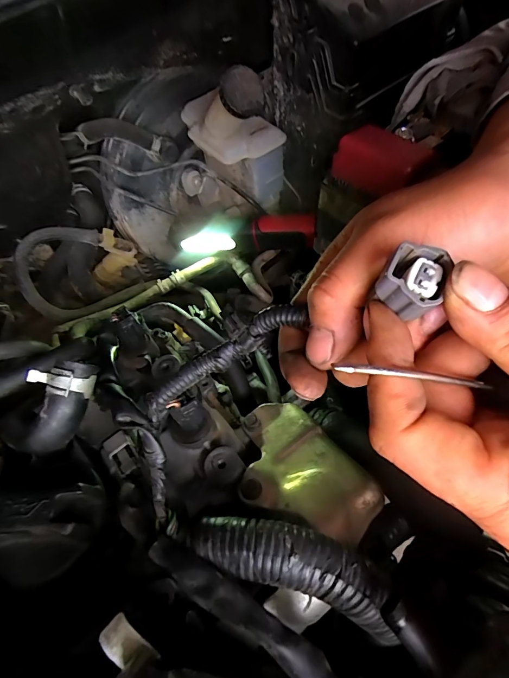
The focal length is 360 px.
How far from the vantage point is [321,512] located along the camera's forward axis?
0.708 feet

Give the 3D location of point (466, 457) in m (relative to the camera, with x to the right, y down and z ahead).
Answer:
(0.063, 0.035, 0.108)

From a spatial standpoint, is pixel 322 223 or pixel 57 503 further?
pixel 322 223

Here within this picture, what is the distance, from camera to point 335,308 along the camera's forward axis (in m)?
0.14

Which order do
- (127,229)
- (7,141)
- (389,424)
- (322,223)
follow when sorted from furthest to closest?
(127,229) > (7,141) > (322,223) > (389,424)

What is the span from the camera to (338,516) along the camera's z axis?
0.21 metres

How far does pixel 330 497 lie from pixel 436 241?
0.525ft

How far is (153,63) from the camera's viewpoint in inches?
13.43

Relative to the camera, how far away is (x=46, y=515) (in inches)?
7.01

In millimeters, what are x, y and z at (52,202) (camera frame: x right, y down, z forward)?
(-228, -154, 410)

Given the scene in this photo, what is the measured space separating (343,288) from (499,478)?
7.9 centimetres

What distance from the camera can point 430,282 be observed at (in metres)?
0.12

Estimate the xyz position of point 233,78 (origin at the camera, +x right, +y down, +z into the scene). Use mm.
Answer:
(-16, -194, 272)

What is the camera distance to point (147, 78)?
40.4cm

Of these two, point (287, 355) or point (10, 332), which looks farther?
point (10, 332)

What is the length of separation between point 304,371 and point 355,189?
0.14 m

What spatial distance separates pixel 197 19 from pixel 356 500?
347 millimetres

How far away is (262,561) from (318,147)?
1.113 ft

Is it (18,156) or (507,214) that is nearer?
(507,214)

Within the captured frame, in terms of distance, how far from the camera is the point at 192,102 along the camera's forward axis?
379 millimetres

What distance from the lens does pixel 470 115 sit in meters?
0.27

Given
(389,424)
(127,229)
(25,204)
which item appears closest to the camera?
(389,424)
